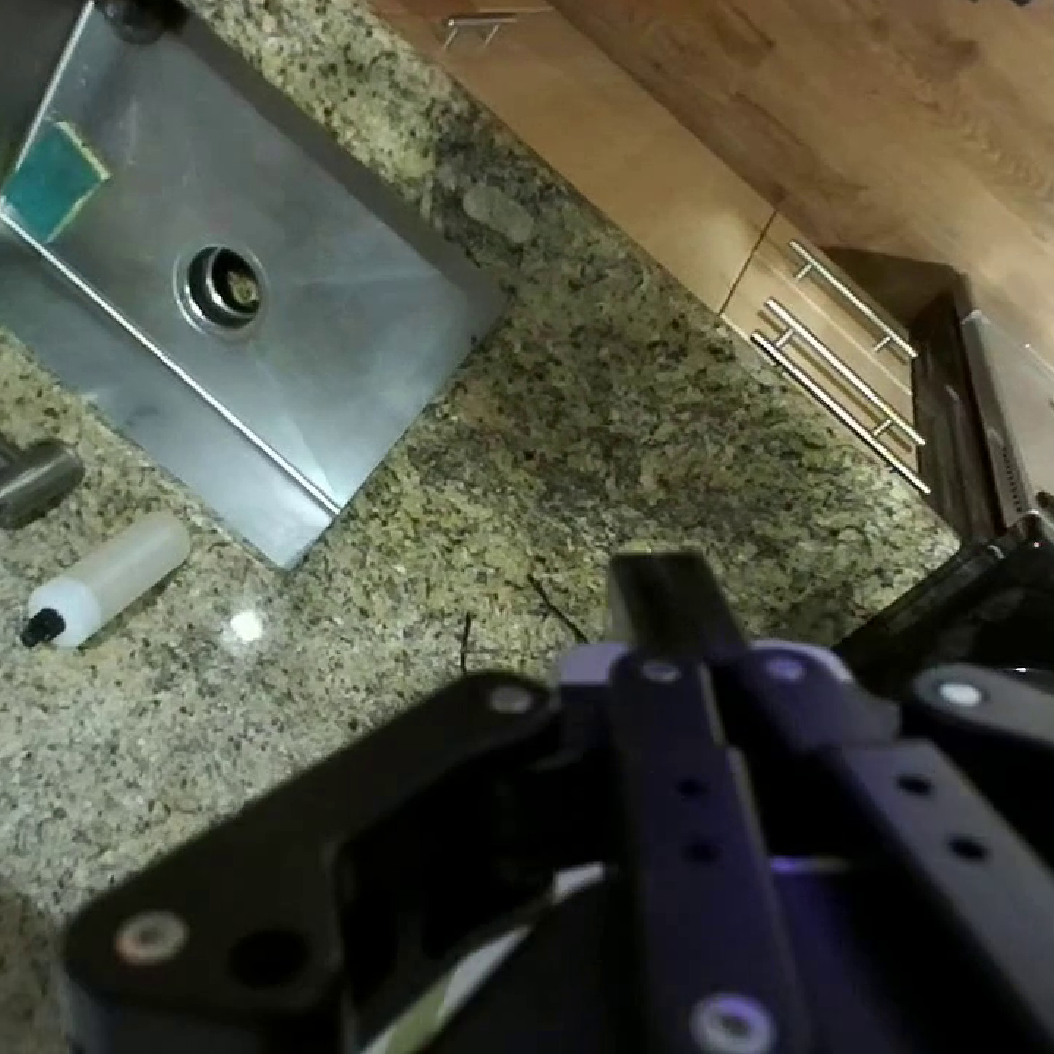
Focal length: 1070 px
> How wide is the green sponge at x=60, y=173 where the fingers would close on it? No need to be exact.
~8 centimetres.
